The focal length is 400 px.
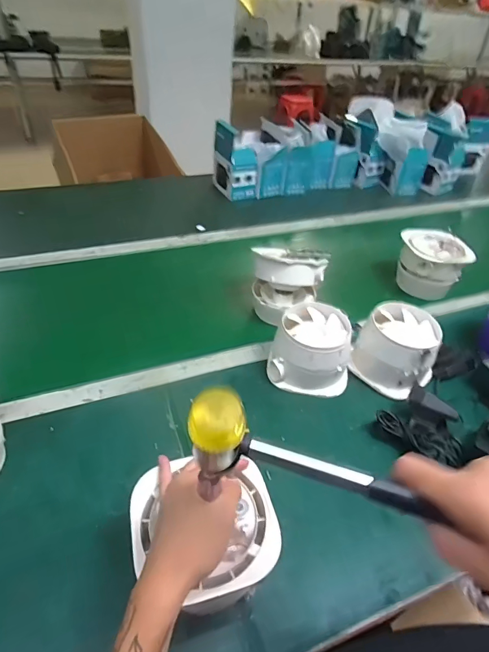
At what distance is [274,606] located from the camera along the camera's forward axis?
1.395 feet

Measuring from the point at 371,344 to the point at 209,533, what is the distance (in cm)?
42.7

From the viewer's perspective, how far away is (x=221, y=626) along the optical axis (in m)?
0.41

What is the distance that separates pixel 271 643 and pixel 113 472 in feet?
0.88

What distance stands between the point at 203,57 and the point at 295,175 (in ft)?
4.46

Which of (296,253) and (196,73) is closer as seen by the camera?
(296,253)

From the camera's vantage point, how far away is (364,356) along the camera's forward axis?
675mm

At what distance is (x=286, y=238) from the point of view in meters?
1.35

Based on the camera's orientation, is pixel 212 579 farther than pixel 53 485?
No

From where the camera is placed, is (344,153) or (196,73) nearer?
(344,153)

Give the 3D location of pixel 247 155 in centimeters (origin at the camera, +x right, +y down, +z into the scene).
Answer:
(0.9, -47.3, 110.2)

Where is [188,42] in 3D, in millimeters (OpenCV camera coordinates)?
(-288, -1465, 2051)

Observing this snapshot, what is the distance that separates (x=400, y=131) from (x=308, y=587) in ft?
4.01

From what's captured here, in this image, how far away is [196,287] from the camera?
2.909 ft

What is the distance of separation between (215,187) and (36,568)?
1.02m

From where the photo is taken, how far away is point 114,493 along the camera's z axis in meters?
0.51

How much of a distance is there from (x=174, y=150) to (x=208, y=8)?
0.71 meters

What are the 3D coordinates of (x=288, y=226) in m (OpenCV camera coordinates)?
(0.121, -0.271, 1.085)

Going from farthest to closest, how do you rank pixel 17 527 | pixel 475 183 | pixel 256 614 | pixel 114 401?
pixel 475 183
pixel 114 401
pixel 17 527
pixel 256 614

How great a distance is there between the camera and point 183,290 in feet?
2.88

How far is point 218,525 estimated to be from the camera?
0.33 meters

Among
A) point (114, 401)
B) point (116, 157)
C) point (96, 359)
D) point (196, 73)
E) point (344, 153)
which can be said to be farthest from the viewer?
point (196, 73)

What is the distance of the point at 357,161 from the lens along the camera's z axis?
4.117ft
